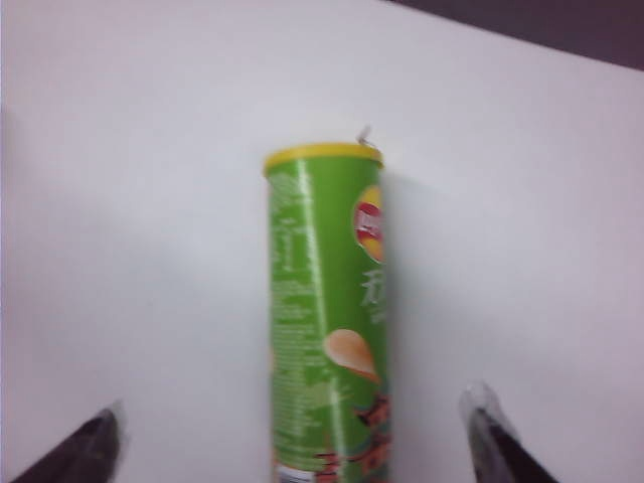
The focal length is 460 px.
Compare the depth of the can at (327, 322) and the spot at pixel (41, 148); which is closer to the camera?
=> the can at (327, 322)
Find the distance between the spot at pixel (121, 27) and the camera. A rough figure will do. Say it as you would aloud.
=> thirty-eight centimetres
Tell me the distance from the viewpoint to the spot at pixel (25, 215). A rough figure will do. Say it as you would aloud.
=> thirty-six centimetres
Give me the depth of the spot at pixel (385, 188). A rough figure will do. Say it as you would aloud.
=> thirty-one centimetres
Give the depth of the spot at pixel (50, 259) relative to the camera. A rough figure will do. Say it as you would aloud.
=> thirty-five centimetres
